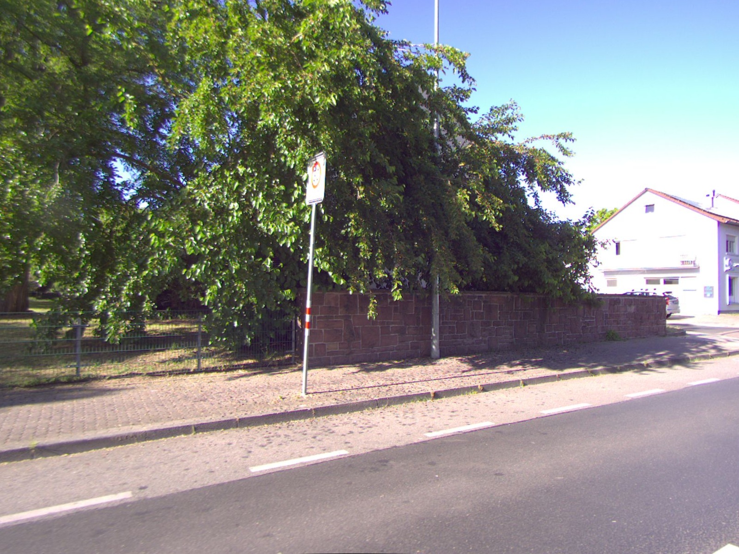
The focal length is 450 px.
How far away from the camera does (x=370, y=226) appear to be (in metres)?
8.41

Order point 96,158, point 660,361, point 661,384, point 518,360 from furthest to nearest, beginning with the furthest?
1. point 660,361
2. point 518,360
3. point 96,158
4. point 661,384

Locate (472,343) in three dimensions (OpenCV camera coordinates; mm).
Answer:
(2467, 1529, 10994)

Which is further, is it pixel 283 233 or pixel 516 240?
pixel 516 240

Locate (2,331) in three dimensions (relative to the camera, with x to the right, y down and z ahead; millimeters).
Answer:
(-7336, 1041, 8896)

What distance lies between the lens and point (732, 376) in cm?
843

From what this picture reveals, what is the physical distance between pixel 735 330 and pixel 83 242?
21637mm

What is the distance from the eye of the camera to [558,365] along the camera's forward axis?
29.6 feet

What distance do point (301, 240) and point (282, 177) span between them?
1.11 meters

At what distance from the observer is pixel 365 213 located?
789cm

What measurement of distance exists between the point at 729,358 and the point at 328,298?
30.2 feet

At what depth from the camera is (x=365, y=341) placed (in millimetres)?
9394

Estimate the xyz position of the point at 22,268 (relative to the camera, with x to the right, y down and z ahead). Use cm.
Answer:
(-594, -14, 764)

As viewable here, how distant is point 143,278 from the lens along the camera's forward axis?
8.29m

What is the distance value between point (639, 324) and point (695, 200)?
28.5 meters

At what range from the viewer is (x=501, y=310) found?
11.5 metres

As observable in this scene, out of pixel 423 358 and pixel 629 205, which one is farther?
pixel 629 205

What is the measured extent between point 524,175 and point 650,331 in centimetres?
860

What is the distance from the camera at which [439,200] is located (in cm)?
888

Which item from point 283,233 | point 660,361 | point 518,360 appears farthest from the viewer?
point 660,361

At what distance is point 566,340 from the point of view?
1257 centimetres

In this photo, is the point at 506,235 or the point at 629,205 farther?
the point at 629,205

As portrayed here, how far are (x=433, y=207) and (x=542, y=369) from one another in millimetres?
3578
